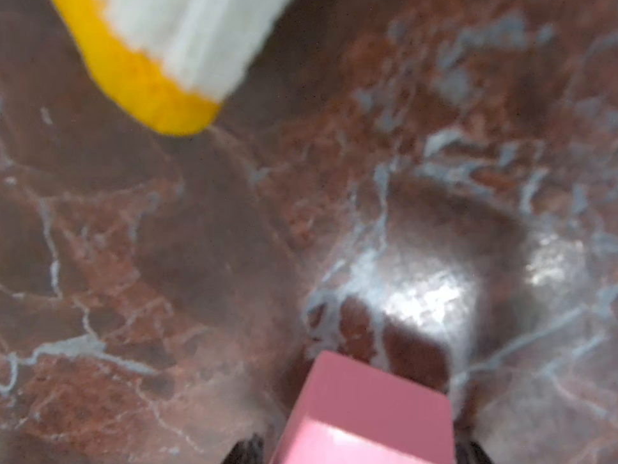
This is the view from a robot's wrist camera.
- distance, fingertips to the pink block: 15 mm.
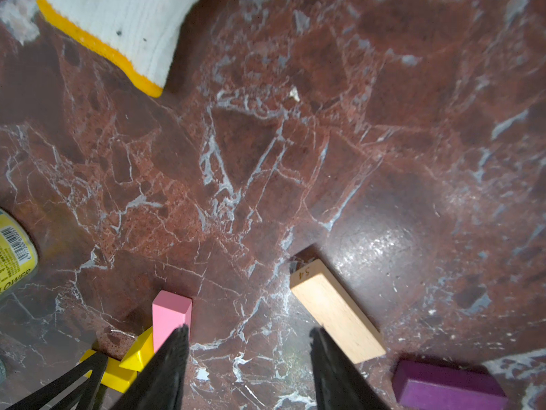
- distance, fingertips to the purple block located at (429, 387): 157 mm.
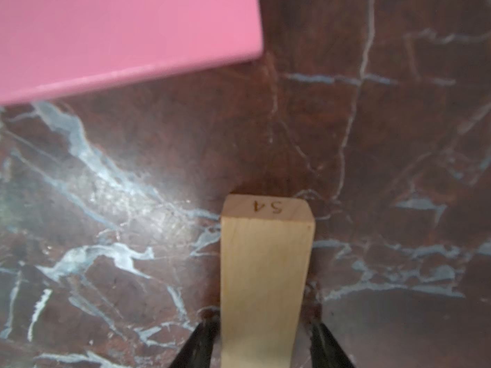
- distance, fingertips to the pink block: 102 mm.
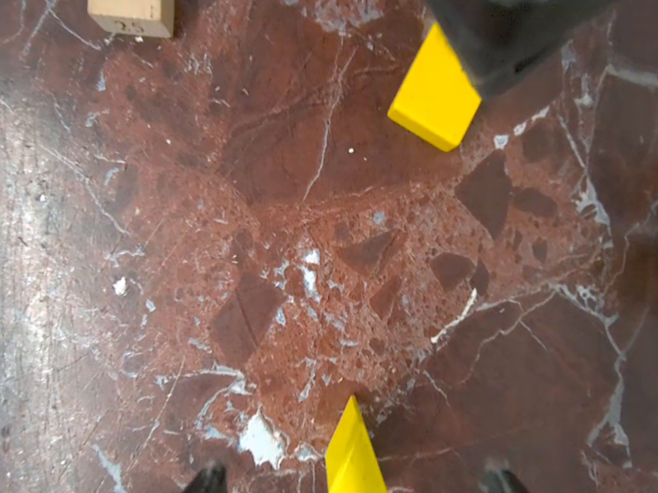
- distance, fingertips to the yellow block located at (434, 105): 120 mm.
